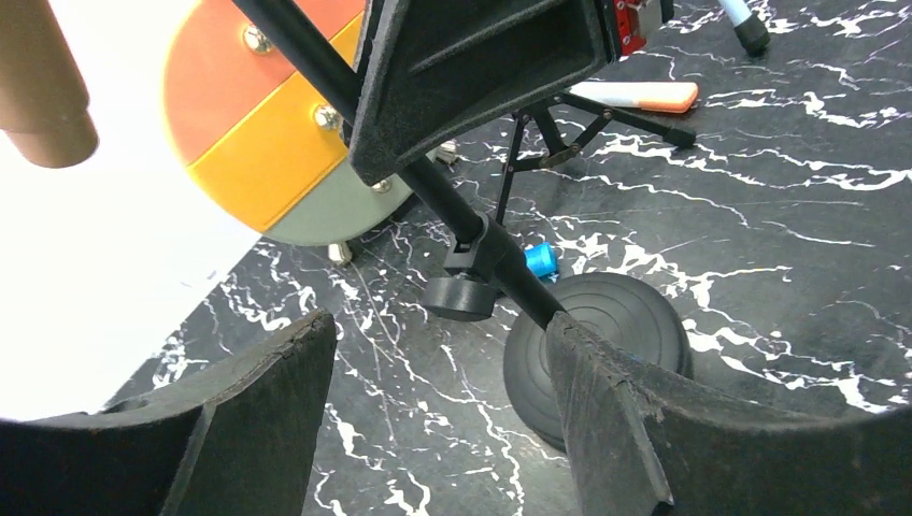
The side of the gripper that the small blue cylinder at (540, 255) is on is the right.
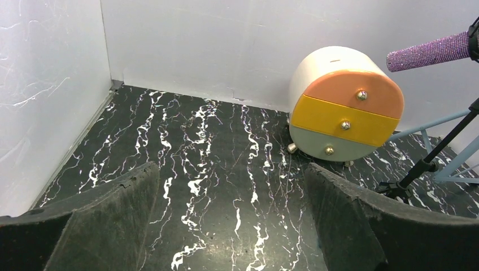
The side of the gripper that the microphone is on is the right.
